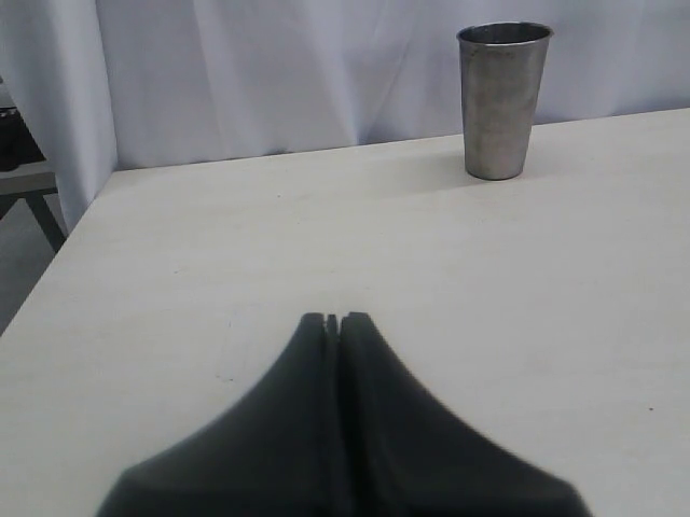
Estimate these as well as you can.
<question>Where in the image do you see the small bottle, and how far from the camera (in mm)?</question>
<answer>There isn't a small bottle in this view.</answer>
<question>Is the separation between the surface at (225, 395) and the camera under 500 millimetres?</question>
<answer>yes</answer>
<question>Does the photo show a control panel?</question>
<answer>no</answer>
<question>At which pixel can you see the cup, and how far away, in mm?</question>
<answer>(500, 99), 514 millimetres</answer>
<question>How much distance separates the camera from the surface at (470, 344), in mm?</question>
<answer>374 millimetres</answer>
